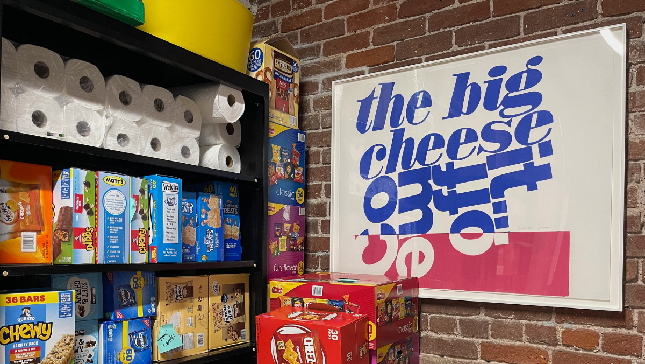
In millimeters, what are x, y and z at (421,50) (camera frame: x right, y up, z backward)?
(416, 551, -2117)

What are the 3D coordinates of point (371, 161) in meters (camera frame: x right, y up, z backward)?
(0.21, 0.09, -2.18)

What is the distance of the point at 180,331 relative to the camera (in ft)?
5.75

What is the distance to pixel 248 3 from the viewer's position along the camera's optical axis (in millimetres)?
2686

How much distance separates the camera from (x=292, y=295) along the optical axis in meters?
1.84

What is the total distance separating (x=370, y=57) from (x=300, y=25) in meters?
0.45

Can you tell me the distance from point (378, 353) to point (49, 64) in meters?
1.32

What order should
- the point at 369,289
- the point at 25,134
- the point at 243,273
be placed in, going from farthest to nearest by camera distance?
the point at 243,273, the point at 369,289, the point at 25,134

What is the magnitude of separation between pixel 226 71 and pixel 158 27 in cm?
29

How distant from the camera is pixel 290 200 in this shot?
7.38ft

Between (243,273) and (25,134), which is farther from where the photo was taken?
(243,273)

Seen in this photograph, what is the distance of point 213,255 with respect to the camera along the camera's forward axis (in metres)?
1.89

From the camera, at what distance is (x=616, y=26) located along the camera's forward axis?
168 centimetres

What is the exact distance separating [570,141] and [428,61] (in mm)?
637

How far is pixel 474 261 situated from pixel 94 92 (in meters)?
1.44

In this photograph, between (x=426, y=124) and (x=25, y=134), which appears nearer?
(x=25, y=134)

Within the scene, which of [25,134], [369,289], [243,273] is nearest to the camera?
[25,134]

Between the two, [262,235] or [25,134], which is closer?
[25,134]

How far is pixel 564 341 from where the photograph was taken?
1737 millimetres

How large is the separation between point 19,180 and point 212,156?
0.72m

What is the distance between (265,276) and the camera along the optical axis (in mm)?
2021

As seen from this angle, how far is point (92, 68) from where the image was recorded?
1.57 meters

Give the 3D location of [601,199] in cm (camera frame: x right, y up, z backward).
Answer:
(93, -6, -168)
